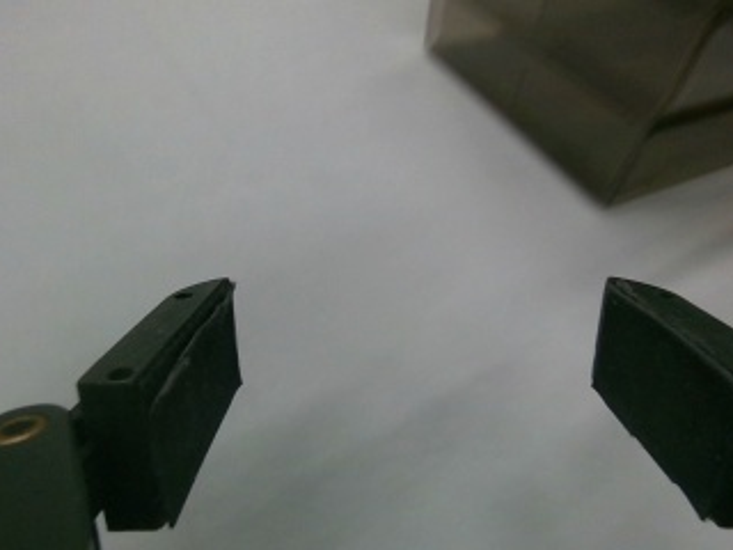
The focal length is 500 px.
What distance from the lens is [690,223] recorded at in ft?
0.858

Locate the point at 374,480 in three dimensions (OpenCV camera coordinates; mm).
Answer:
(3, 70, 169)

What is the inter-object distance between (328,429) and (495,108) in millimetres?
225

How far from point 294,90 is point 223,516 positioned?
9.53 inches

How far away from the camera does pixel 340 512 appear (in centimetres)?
16.2

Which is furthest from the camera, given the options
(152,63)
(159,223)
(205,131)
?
(152,63)

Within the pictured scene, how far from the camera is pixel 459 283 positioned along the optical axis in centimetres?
22.5

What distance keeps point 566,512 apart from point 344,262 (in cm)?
13.0

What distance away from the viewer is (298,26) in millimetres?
358

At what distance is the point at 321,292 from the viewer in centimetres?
21.5

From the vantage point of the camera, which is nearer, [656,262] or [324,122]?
[656,262]

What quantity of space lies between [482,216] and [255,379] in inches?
5.42

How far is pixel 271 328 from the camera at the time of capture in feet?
0.664

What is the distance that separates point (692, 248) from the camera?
250 mm

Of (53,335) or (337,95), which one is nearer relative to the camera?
(53,335)

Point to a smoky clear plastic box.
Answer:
(640, 88)

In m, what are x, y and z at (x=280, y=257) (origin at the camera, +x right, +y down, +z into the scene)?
(-0.039, -0.008, 0.225)

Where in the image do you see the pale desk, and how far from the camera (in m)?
(227,147), 0.268 m

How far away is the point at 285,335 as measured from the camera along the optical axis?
201 mm
